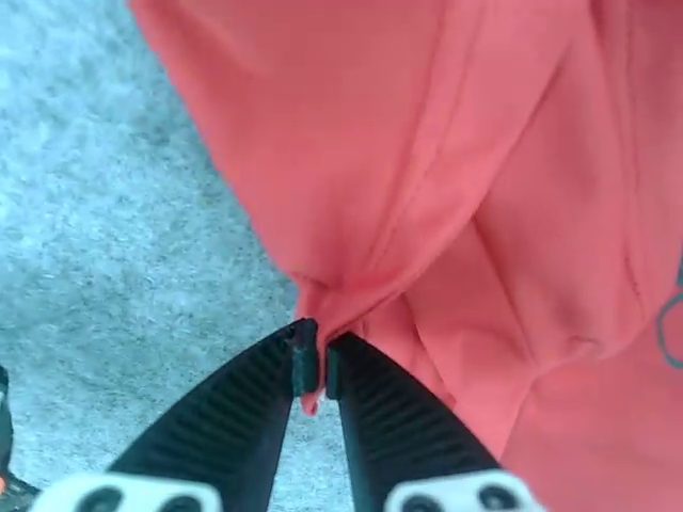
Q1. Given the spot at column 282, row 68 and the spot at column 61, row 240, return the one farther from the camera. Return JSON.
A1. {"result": "spot at column 61, row 240"}

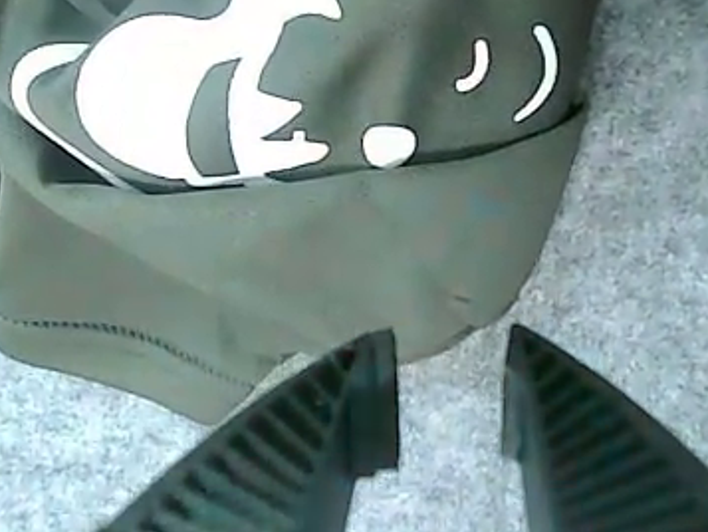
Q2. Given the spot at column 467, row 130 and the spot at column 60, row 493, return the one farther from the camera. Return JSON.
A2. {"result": "spot at column 60, row 493"}

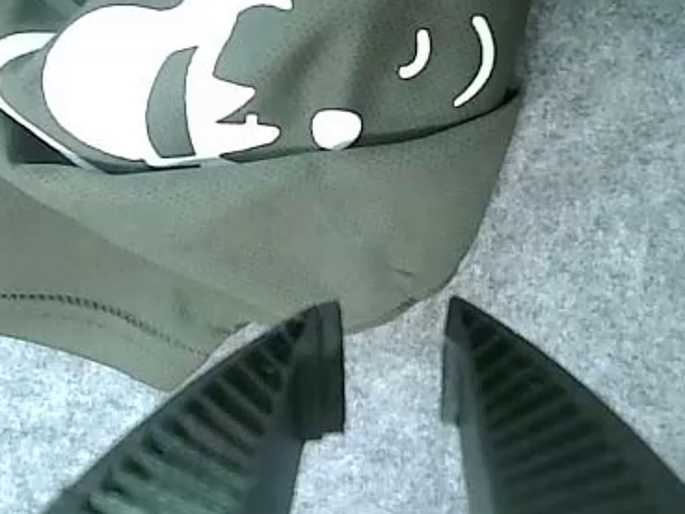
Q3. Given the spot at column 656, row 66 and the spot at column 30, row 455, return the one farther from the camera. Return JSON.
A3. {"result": "spot at column 30, row 455"}

